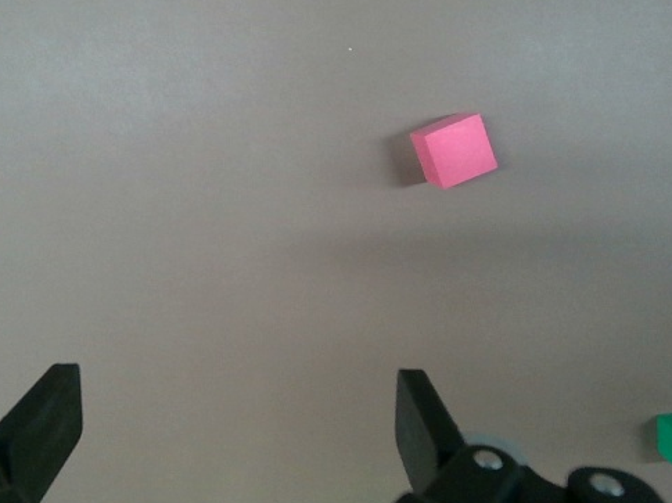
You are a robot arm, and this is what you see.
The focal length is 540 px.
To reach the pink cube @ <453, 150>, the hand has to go right.
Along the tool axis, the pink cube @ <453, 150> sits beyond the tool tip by 38cm.
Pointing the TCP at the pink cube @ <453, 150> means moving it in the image up.
